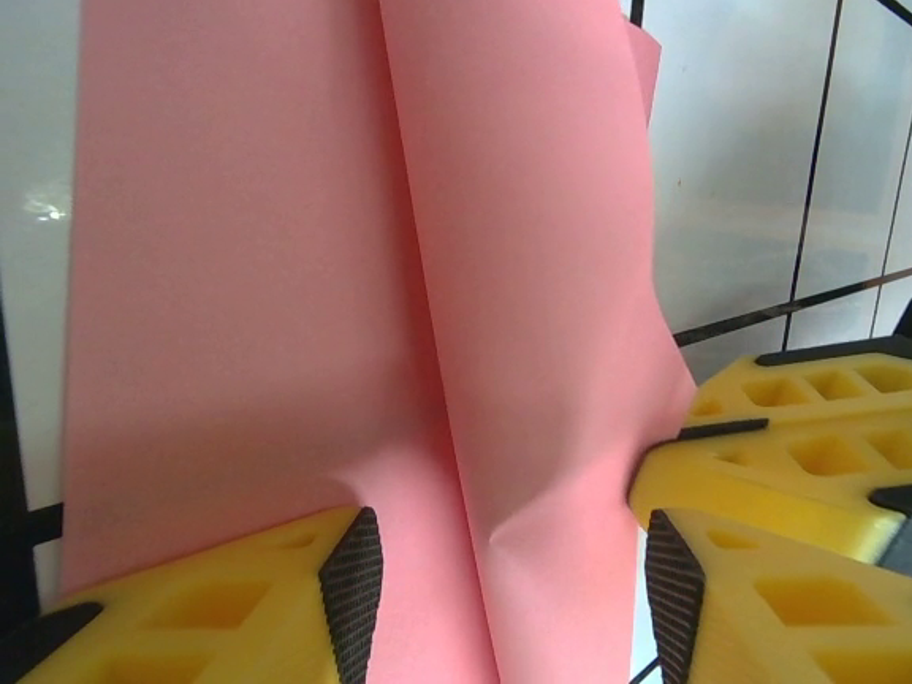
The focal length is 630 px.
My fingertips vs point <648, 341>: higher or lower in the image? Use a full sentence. In the image, the fingertips appear lower than point <648, 341>.
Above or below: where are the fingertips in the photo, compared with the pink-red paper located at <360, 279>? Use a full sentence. The fingertips appear below the pink-red paper located at <360, 279> in the photo.
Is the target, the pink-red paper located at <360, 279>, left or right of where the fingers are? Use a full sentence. The lateral correction needed for the pink-red paper located at <360, 279> is to the left.
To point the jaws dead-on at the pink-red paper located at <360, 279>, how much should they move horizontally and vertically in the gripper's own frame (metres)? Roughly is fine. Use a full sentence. The alignment correction needed for the pink-red paper located at <360, 279> in the gripper's own frame is 0.02 metres to the left and 0.04 metres up.
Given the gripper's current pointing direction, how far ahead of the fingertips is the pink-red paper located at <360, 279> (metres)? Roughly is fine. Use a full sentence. The axial distance from the jaws to the pink-red paper located at <360, 279> is 0.01 metres.
